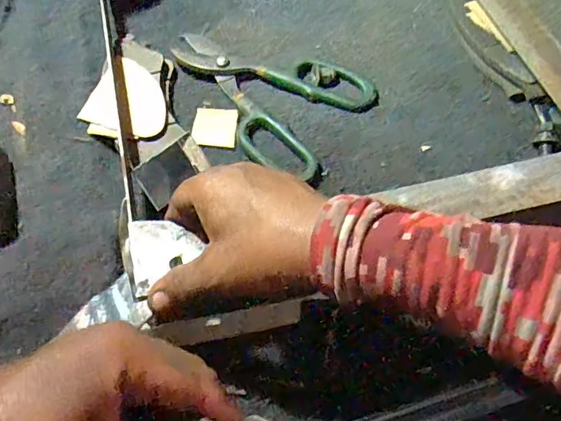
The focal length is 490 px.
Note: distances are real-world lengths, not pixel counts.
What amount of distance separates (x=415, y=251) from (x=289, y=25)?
36.7 cm

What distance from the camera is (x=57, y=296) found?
0.309m

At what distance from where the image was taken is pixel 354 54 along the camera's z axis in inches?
19.24

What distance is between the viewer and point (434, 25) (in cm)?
50.3

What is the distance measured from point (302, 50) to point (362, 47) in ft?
0.195

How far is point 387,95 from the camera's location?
1.540ft

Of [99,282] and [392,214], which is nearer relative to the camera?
[392,214]

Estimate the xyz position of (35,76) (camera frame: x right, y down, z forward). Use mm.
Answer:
(-228, -125, 448)

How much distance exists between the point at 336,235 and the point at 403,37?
33.4 centimetres

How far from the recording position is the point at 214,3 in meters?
0.541

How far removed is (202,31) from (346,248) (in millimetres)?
368

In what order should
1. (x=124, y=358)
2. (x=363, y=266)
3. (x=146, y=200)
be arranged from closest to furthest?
1. (x=124, y=358)
2. (x=363, y=266)
3. (x=146, y=200)

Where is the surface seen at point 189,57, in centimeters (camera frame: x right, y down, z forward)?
(-8.8, -14.9, 47.4)

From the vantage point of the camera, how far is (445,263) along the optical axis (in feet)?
0.723

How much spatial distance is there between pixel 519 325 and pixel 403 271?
51 mm

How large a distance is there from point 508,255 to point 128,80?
1.155 ft

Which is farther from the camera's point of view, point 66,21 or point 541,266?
point 66,21

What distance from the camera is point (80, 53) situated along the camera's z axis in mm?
462

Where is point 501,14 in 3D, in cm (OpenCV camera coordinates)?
(19.5, -17.3, 45.1)

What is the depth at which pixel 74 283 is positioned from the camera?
1.030 ft

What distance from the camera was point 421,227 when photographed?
231mm

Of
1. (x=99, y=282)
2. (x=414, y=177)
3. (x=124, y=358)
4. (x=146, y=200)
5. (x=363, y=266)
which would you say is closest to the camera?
(x=124, y=358)

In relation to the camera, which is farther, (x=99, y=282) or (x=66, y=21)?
(x=66, y=21)
